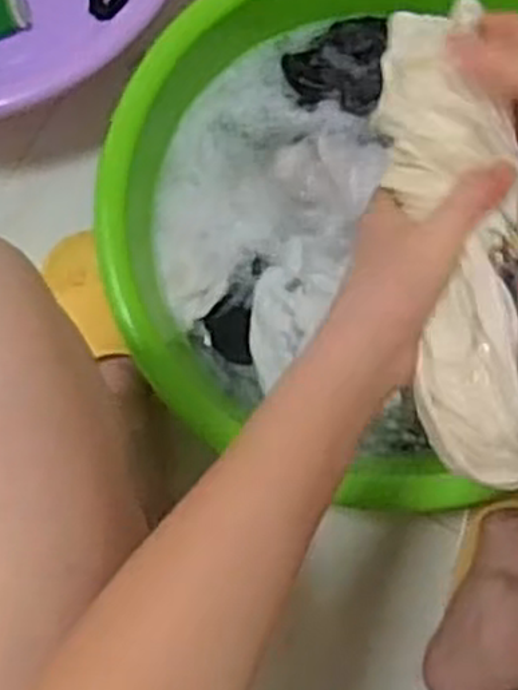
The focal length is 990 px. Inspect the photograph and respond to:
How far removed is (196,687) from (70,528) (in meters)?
0.081

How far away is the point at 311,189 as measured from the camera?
84.7cm

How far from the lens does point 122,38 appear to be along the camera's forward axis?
79.3 cm

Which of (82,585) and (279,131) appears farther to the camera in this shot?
(279,131)

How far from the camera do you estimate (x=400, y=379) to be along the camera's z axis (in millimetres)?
486

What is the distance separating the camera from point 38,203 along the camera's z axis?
89.5 centimetres

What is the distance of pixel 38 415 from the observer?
403 millimetres

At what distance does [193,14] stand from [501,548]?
1.579 ft

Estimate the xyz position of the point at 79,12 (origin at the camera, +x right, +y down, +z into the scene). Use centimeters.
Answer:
(-16.9, -31.5, 90.6)

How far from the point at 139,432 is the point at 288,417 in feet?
1.217

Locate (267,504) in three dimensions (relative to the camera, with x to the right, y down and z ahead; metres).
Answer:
(0.003, 0.068, 0.432)

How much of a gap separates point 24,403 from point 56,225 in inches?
20.56

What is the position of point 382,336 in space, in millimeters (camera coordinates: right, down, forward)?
(57, -5, 467)

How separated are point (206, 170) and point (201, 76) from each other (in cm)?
8.7

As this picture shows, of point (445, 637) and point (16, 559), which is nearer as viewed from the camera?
point (16, 559)

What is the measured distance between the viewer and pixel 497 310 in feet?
1.571

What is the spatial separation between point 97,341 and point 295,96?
0.892ft

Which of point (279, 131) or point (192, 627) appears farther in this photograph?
point (279, 131)

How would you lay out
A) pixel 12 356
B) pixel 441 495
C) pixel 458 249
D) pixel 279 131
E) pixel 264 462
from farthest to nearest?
pixel 279 131
pixel 441 495
pixel 458 249
pixel 264 462
pixel 12 356

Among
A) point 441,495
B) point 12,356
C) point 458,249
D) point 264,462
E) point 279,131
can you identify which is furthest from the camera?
point 279,131

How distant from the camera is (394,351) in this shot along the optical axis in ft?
1.551

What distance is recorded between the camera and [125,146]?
749 millimetres

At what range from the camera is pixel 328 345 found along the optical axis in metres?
0.460
